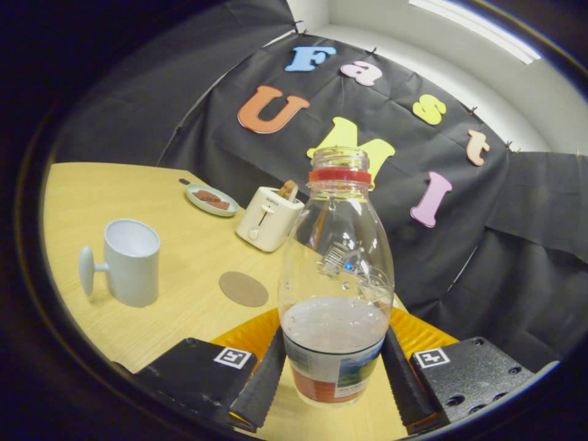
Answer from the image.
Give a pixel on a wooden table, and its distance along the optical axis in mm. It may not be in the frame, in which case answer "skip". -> column 181, row 245, 334 mm
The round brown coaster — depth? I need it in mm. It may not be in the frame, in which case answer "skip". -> 310 mm
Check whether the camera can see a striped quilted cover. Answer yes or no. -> no
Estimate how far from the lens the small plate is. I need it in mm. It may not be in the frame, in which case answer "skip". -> 621 mm
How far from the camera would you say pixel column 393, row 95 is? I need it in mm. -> 787 mm
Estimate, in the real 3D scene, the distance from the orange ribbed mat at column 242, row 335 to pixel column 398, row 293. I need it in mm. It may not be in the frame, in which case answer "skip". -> 1007 mm
